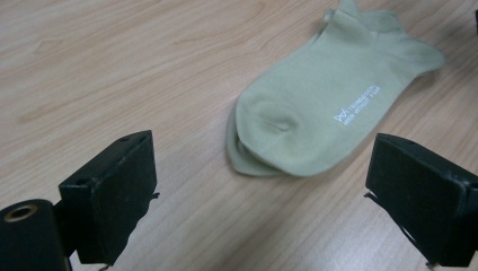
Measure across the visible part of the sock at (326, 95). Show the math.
Actual size ≈ 8.5 cm
Edges: (288, 56), (365, 136)
Size in the image = √((365 - 288)² + (136 - 56)²) = 111 px
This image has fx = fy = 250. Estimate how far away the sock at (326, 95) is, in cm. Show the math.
Distance from the camera = focal length · actual size / size in the image = 250 · 8.5 / 111 = 19.1 cm
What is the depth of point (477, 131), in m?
0.175
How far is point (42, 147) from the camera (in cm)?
14.8
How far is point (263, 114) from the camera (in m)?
0.166
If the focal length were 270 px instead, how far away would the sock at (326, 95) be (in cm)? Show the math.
Distance from the camera = focal length · actual size / size in the image = 270 · 8.5 / 111 = 20.7 cm
